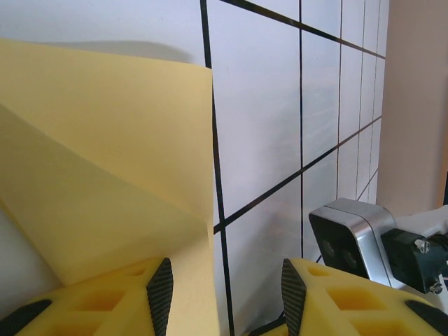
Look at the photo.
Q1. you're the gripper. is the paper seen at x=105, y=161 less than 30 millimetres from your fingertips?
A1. no

